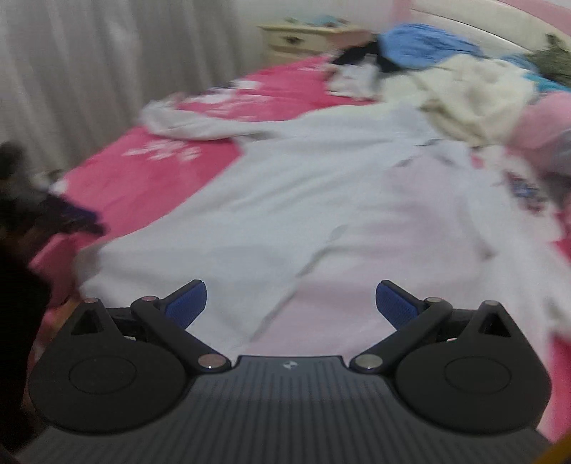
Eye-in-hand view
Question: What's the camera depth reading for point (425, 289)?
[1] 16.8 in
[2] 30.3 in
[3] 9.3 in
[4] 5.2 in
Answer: [3] 9.3 in

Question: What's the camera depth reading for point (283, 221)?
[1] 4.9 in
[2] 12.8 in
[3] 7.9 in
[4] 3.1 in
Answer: [2] 12.8 in

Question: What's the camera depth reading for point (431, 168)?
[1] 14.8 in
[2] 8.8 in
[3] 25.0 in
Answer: [1] 14.8 in

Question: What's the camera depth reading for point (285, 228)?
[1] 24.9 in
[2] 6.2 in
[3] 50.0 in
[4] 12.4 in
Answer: [4] 12.4 in

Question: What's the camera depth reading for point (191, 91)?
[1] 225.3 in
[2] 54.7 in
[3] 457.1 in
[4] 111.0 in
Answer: [2] 54.7 in

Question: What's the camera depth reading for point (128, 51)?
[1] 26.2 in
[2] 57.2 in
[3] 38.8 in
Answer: [3] 38.8 in

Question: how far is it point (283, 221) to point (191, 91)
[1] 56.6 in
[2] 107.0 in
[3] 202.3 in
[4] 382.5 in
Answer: [1] 56.6 in

